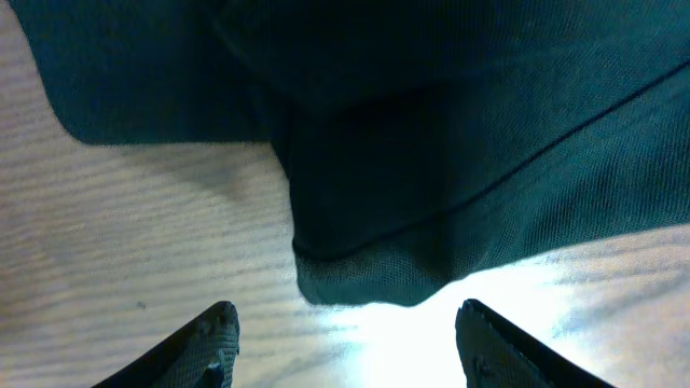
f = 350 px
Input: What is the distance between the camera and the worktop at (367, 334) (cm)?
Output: 14.4cm.
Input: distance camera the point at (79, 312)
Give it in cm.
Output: 14.6cm.
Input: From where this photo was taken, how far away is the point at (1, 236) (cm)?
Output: 13.5cm.
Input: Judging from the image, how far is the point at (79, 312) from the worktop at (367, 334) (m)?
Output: 0.122m.
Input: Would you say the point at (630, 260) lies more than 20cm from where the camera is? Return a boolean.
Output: False
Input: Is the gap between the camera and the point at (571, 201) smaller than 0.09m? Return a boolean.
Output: False
